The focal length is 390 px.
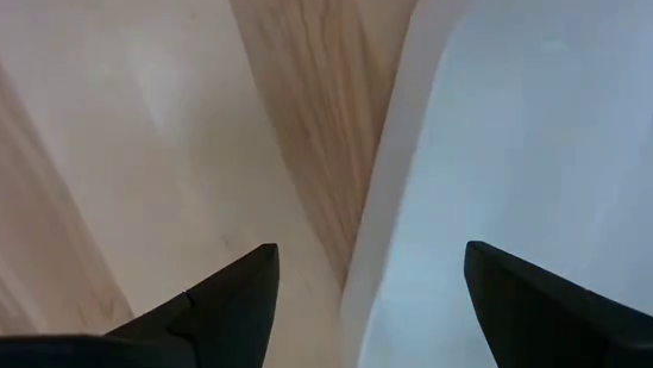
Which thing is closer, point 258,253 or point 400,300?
point 258,253

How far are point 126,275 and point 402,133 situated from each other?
14.4 cm

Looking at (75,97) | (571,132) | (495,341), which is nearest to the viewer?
(495,341)

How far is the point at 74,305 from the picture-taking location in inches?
7.25

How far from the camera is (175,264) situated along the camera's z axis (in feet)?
0.601

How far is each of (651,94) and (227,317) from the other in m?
0.209

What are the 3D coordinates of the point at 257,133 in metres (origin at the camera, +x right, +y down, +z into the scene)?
(-0.030, -0.021, 0.168)

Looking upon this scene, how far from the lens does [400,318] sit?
20.1cm

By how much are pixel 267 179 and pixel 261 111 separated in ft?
0.099

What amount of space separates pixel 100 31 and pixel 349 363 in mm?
197

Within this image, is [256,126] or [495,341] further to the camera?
[256,126]

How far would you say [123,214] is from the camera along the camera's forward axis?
0.567 feet

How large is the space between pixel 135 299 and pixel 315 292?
0.088 meters

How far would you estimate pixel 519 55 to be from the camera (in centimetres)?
16.4

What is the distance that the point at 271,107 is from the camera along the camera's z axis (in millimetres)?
165

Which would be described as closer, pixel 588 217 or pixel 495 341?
pixel 495 341

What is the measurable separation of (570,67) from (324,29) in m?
0.110

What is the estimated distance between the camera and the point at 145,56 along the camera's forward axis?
15.4 centimetres

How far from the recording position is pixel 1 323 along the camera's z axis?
0.599 ft

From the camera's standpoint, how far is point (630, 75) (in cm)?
17.0

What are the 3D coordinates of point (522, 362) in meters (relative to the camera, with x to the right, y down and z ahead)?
(0.041, 0.037, 0.077)

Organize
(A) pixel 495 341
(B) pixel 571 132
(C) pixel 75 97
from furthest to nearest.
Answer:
(B) pixel 571 132, (C) pixel 75 97, (A) pixel 495 341

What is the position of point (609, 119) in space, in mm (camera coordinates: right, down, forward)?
(133, -30, 177)
